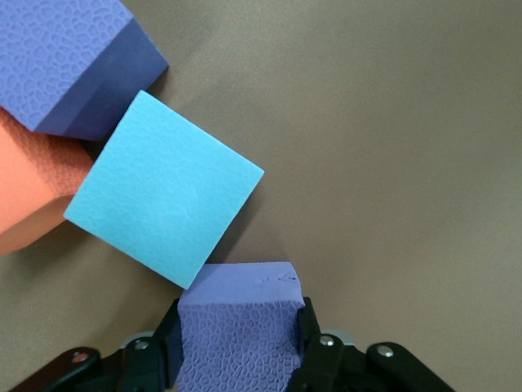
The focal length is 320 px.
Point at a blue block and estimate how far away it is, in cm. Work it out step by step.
Pixel: (165, 188)
Edges: (102, 153), (224, 230)
Apparent span = sqrt((224 - 102)**2 + (230 - 153)**2) = 144 px
Actual span ~ 5.7 cm
Distance = focal length * actual span / apparent span = 320 * 5.7 / 144 = 12.7 cm
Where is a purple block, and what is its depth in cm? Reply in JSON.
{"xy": [78, 57], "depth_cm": 12.0}
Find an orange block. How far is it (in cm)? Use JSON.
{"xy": [44, 167], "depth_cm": 13.1}
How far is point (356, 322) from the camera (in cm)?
20.3
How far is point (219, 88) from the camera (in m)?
0.181
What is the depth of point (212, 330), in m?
0.138
